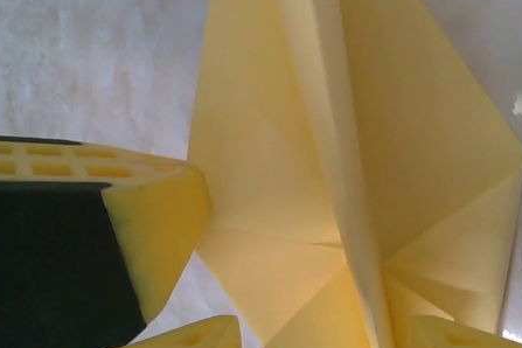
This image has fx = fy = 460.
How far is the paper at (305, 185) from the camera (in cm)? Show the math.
Physical size ≈ 9.0 cm
Edges: (204, 256), (469, 71)
Size in the image = √((469 - 204)² + (256 - 71)²) = 323 px
Distance = focal length · physical size / size in the image = 460 · 9.0 / 323 = 12.8 cm
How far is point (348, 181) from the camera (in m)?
0.117
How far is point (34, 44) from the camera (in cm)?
35.5
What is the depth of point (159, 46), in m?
0.225
